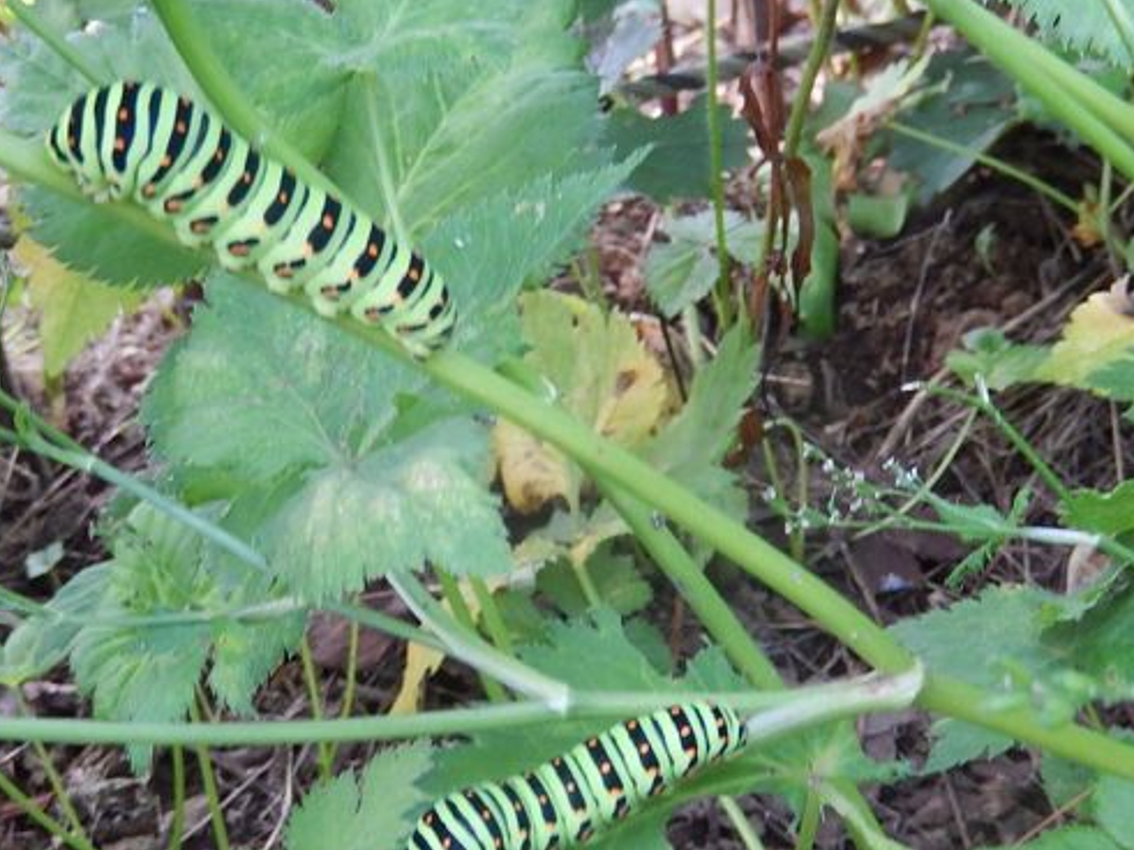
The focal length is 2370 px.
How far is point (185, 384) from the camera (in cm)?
24.8
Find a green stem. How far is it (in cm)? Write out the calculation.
Location: (675, 504)
Edge pixels: (435, 356), (911, 661)
Apparent size = √((911 - 435)² + (661 - 356)²) = 565 px
Actual size ≈ 5.3 cm
Depth = focal length × actual size / apparent size = 2370 × 5.3 / 565 = 22.2 cm
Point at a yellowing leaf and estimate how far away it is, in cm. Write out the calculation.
Location: (583, 389)
Edge pixels: (530, 511), (610, 312)
Apparent size = √((610 - 530)² + (511 - 312)²) = 214 px
Actual size ≈ 3.3 cm
Depth = focal length × actual size / apparent size = 2370 × 3.3 / 214 = 36.5 cm
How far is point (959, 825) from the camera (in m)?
0.334
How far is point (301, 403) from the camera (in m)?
0.245
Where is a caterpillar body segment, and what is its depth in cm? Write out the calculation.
Location: (245, 211)
Edge pixels: (70, 109), (453, 322)
Apparent size = √((453 - 70)² + (322 - 109)²) = 438 px
Actual size ≈ 4.3 cm
Depth = focal length × actual size / apparent size = 2370 × 4.3 / 438 = 23.3 cm
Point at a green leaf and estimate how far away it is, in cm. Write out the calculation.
Location: (322, 449)
Edge pixels: (178, 347), (502, 569)
Apparent size = √((502 - 178)² + (569 - 347)²) = 393 px
Actual size ≈ 4.0 cm
Depth = focal length × actual size / apparent size = 2370 × 4.0 / 393 = 24.1 cm
